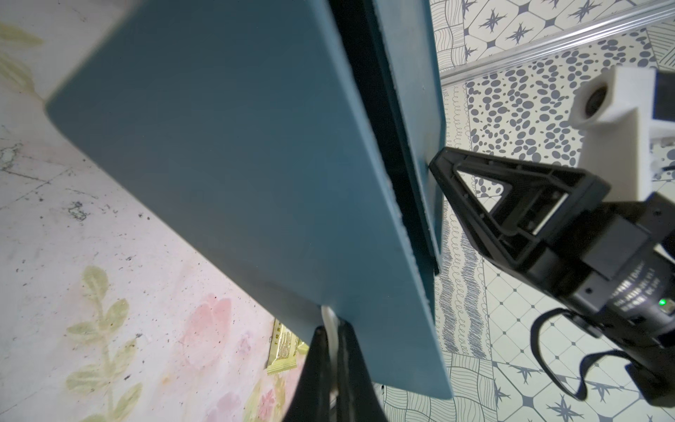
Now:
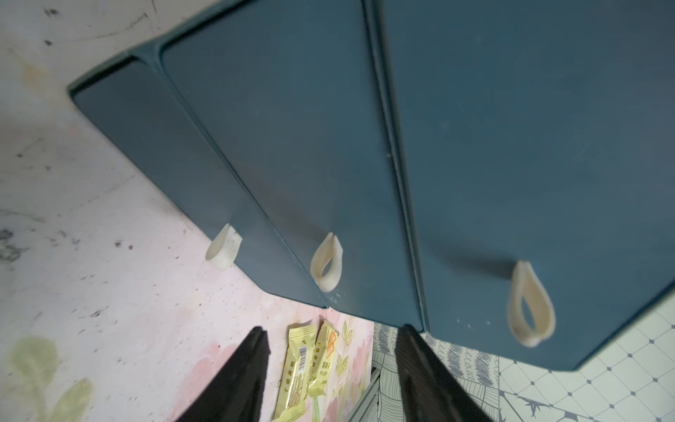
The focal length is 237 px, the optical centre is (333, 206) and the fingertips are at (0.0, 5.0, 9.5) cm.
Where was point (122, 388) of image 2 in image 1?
[147, 311]
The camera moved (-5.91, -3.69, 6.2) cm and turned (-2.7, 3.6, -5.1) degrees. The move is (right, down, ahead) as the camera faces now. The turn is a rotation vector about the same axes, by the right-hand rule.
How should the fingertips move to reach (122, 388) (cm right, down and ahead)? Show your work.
In image 1: (147, 311)
Lens distortion: small
Corrected for the turn = (147, 311) rotated by (2.7, -3.6, 5.1) degrees = (117, 285)
Disparity in y = 285 - 388 = -103 px
Pixels from centre = 285 - 206 = 79 px
Depth = (focal length * move down - pixels from centre * move ahead) / disparity = (237 * (-3.69) - 79 * 6.2) / (-103) = (-874.53 - 489.8) / (-103) = -1364.33 / (-103) = 13.2 cm
Right of the camera ~ -11.8 cm
Down from the camera ~ 9.6 cm
From the fingertips = (right, down, depth) - fingertips = (-11.8, 9.6, 13.2) - (0.0, 5.0, 9.5) = (-11.8, 4.6, 3.7) cm
If I closed now, would that point be between the fingertips? no
